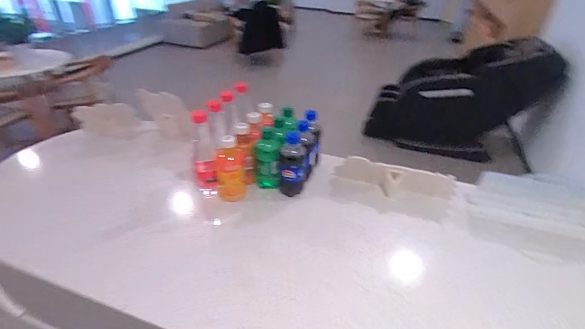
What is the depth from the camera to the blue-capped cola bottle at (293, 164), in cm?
78.3
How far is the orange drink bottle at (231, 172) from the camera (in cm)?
75.1
